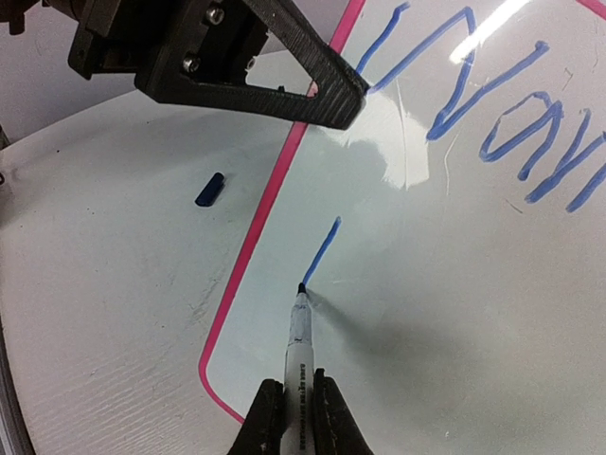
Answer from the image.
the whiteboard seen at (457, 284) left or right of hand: right
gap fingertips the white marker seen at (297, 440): 31 millimetres
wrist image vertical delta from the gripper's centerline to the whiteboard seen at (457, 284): up: 19 millimetres
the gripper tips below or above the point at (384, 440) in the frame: above
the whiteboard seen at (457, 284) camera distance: 111 millimetres
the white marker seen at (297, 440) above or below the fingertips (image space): below
